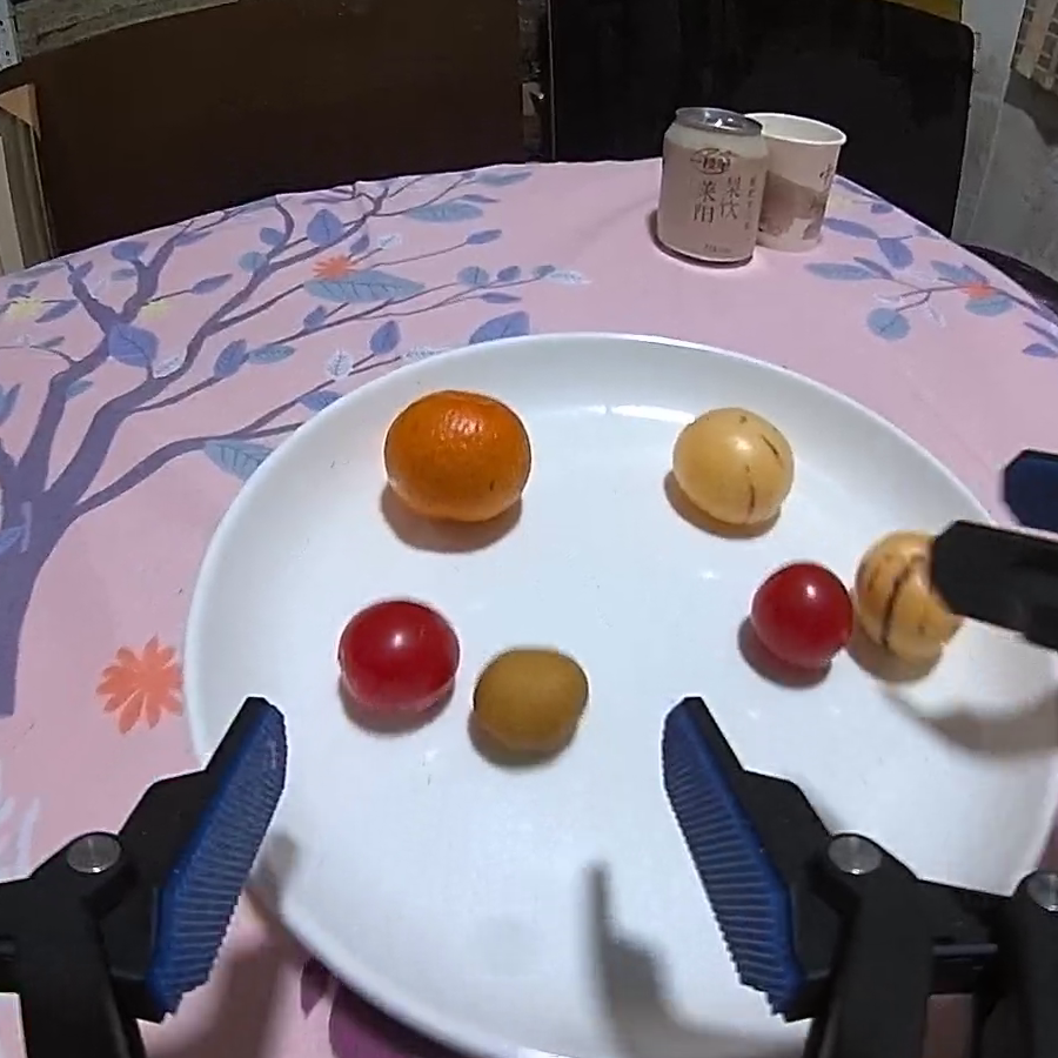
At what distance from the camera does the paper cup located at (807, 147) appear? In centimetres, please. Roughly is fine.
About 37 cm.
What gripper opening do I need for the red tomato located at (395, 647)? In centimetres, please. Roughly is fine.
3 cm or so.
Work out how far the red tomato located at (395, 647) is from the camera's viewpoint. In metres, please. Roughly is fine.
That's 0.18 m.
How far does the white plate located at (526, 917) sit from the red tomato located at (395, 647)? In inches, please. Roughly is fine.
About 3 in apart.
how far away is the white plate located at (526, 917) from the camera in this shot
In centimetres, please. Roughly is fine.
Estimated at 15 cm.
